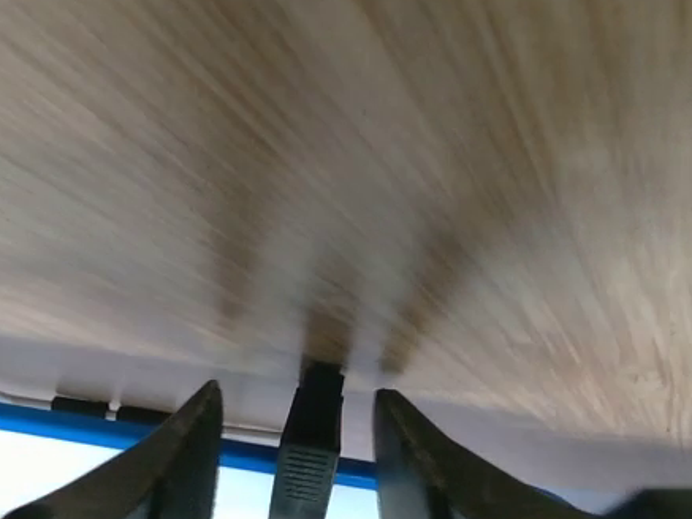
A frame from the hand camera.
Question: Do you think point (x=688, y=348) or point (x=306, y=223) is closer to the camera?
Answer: Point (x=306, y=223)

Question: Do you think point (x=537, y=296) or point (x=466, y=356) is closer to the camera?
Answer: Point (x=537, y=296)

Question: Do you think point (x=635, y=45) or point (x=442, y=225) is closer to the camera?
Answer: Point (x=635, y=45)

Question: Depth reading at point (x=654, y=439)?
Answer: 184mm

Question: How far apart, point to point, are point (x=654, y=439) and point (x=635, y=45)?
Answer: 176mm

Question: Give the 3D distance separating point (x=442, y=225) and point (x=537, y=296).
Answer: 25mm

